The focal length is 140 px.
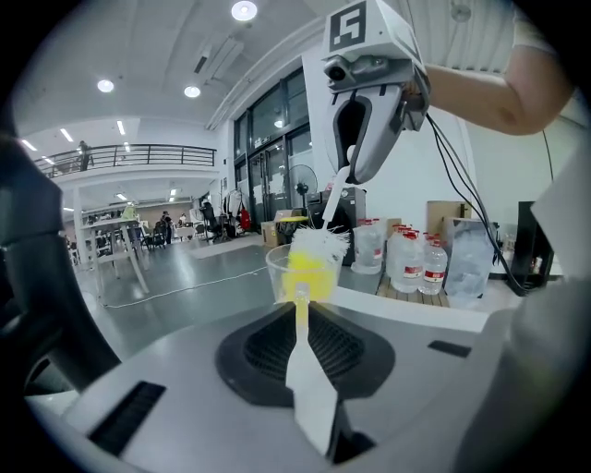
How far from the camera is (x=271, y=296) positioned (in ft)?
3.497

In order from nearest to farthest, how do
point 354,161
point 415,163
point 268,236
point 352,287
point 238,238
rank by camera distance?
point 354,161
point 352,287
point 415,163
point 268,236
point 238,238

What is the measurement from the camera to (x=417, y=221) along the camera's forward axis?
1530 mm

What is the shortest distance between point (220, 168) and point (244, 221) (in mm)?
2701

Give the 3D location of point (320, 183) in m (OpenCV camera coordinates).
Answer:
(0.406, -0.915, 2.347)

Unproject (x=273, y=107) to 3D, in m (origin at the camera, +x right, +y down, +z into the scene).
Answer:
(-0.670, -3.581, 3.064)

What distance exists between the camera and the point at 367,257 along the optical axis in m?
1.242

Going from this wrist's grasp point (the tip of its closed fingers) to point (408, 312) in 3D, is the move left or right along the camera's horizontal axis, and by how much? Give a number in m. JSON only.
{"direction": "right", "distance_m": 0.148}

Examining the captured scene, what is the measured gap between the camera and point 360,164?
0.114 m

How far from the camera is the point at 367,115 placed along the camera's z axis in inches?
3.87

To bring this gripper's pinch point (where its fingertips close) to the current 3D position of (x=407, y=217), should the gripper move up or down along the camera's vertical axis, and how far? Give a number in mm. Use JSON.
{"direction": "up", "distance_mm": 297}

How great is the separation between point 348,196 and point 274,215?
2587 mm

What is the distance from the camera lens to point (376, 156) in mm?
106

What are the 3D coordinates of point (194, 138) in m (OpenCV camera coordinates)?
(-4.010, -3.782, 4.015)

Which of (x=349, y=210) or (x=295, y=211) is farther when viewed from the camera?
(x=295, y=211)

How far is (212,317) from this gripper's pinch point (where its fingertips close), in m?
1.034

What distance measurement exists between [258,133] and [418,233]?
182.46 inches

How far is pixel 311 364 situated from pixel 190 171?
6.166 m

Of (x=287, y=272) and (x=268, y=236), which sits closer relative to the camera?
(x=287, y=272)

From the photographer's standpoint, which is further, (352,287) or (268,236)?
(268,236)

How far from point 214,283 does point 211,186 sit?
5734 millimetres

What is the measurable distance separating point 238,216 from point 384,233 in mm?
3852

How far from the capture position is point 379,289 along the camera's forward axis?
1099 mm

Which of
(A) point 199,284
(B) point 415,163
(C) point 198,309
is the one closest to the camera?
(C) point 198,309

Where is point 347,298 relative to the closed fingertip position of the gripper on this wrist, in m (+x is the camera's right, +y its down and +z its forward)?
(0.073, 0.050, 0.099)

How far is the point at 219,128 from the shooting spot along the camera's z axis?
4.410 m

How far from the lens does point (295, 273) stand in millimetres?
135
